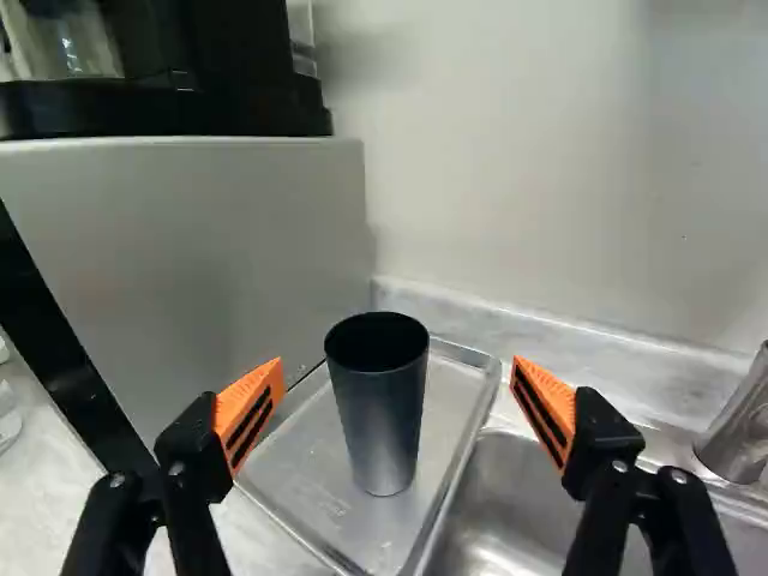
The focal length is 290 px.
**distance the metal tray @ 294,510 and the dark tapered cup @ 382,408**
15.6 cm

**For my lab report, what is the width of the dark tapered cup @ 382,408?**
7.3 cm

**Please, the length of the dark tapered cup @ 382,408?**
18.2 cm

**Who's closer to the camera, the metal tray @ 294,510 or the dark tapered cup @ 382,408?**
The dark tapered cup

